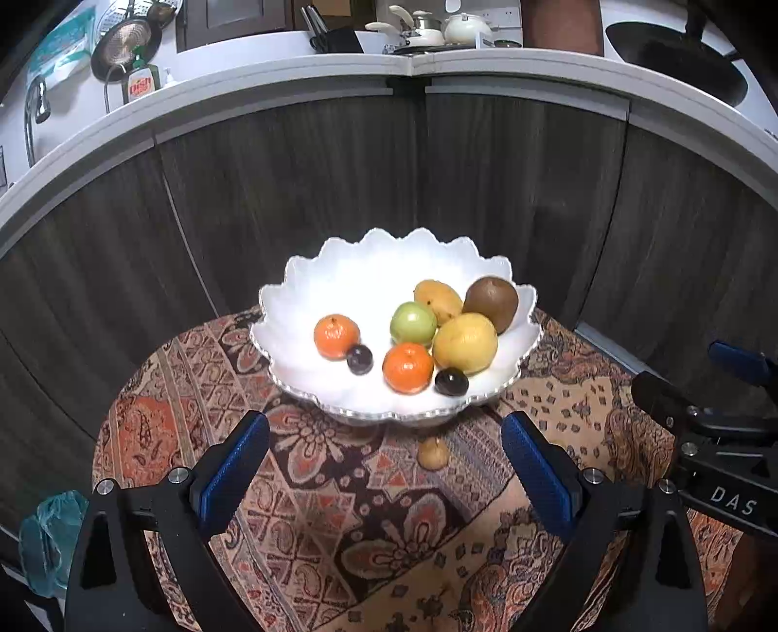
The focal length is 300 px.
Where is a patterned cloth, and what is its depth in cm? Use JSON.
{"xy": [341, 536], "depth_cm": 18.5}
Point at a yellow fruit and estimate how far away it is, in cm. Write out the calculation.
Pixel: (466, 343)
Opposite edges: (436, 335), (496, 349)
Size in the image = √((496 - 436)² + (349 - 335)²) = 62 px
Real size ≈ 5.6 cm
Distance = focal length × real size / size in the image = 300 × 5.6 / 62 = 27.1 cm
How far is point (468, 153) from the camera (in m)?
0.418
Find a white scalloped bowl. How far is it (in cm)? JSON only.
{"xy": [363, 279], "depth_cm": 37.9}
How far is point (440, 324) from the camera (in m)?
0.321
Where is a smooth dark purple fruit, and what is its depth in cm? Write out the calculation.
Pixel: (358, 356)
Opposite edges: (356, 345), (363, 374)
Size in the image = √((363 - 356)² + (374 - 345)²) = 30 px
Real size ≈ 2.9 cm
Distance = focal length × real size / size in the image = 300 × 2.9 / 30 = 29.0 cm
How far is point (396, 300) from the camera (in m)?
0.369
